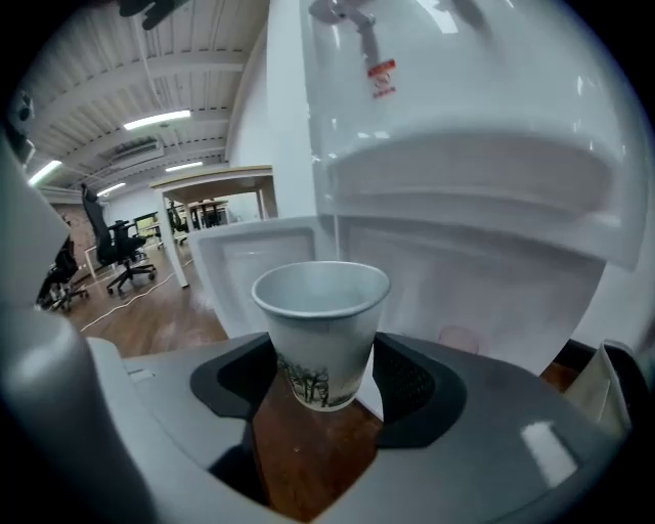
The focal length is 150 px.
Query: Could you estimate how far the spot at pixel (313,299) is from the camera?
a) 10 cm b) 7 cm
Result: a)
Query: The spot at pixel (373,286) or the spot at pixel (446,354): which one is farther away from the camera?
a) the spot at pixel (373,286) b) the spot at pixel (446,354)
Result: a)
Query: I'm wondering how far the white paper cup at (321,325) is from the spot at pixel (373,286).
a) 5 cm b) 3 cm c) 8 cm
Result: a)
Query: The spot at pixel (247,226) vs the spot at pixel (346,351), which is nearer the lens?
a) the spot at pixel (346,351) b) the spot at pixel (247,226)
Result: a)
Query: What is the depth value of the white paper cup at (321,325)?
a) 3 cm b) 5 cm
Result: b)
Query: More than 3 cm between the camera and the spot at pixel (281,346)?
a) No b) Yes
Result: b)
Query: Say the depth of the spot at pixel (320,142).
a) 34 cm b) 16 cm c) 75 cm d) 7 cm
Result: b)
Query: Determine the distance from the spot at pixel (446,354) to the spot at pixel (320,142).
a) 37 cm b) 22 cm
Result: b)
